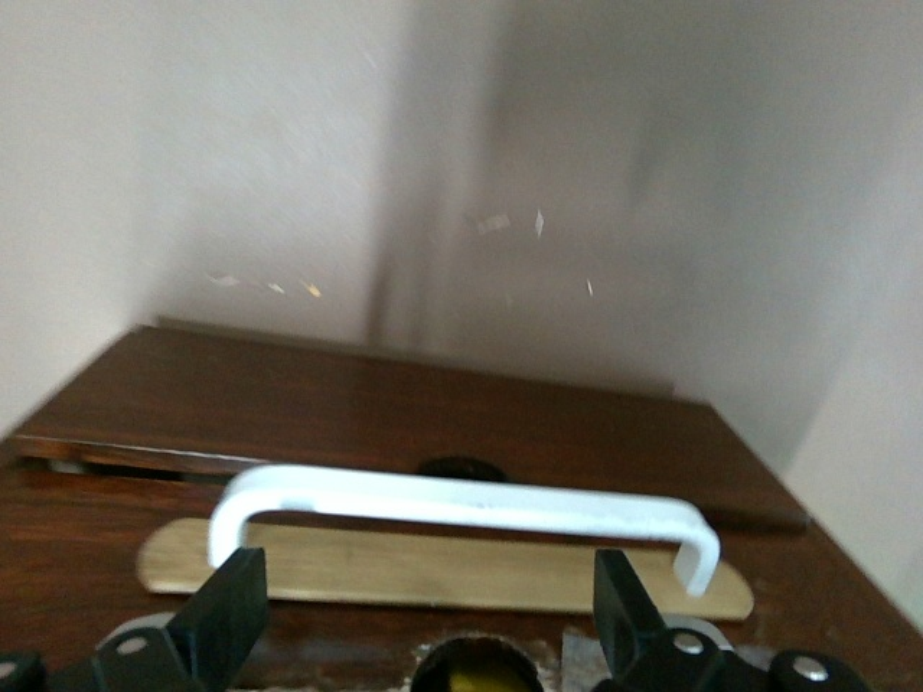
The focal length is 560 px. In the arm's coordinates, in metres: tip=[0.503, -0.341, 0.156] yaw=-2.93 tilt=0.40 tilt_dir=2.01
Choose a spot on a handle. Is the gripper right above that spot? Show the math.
Handle: pixel (463, 505)
Going straight down, the gripper lands at: (417, 328)
Gap right in the picture ≈ 0.012 m
Gap up in the picture ≈ 0.012 m (measured parallel to the ground, though from here the point appears below the landing spot)
Picture right, in the arm's axes = (cos(yaw), sin(yaw)) = (cos(-2.93), sin(-2.93)) = (-0.978, -0.210)
Picture up, in the arm's axes = (-sin(yaw), cos(yaw)) = (0.210, -0.978)
Move = gap right × picture right + gap up × picture up = 0.012 × (-0.978, -0.210) + 0.012 × (0.210, -0.978) = (-0.009, -0.014) m
Target = tip + move = (0.503, -0.341) + (-0.009, -0.014) = (0.494, -0.355) m
Distance to move = √((-0.009)² + (-0.014)²) = 0.017 m
Lined up (within 0.02 m)? 0.017 < 0.02, so yes
